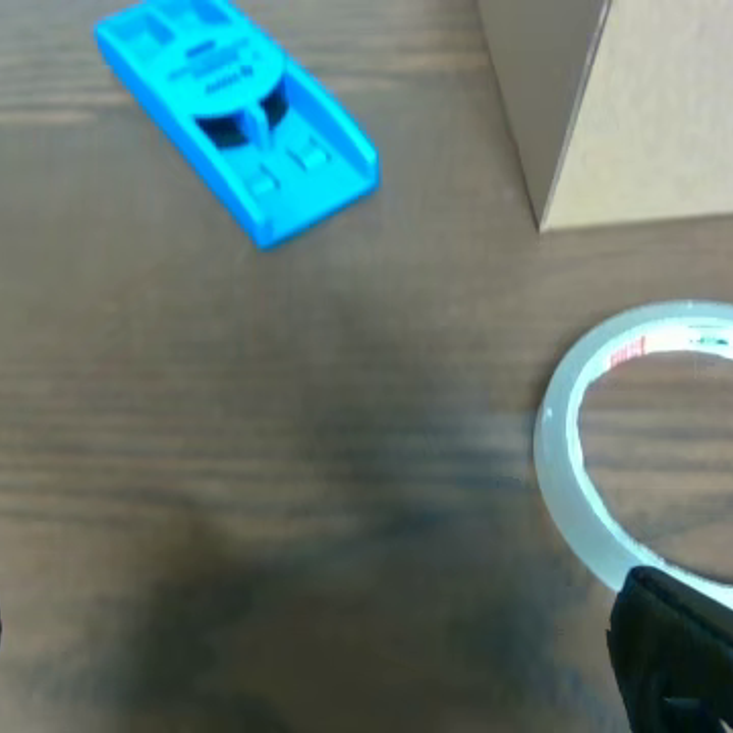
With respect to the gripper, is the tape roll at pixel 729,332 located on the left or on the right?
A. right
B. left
A. right

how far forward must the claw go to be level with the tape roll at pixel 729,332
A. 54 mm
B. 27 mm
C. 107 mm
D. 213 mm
C. 107 mm

